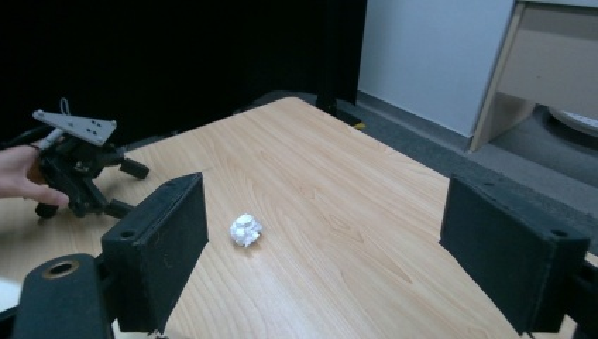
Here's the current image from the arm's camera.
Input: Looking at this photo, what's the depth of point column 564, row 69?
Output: ~114.5 centimeters
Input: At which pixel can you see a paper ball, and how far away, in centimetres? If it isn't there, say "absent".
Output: column 244, row 230, 37.0 centimeters
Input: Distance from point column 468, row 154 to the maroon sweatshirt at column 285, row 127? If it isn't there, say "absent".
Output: absent
